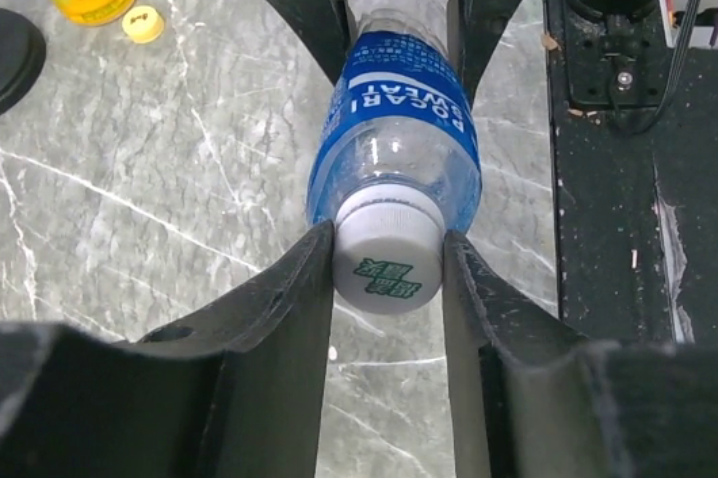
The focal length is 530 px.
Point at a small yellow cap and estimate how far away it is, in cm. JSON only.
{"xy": [142, 25], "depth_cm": 43.0}
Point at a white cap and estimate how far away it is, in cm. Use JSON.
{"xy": [390, 225], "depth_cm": 13.1}
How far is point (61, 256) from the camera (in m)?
0.361
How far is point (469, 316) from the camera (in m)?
0.088
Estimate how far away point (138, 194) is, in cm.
37.5
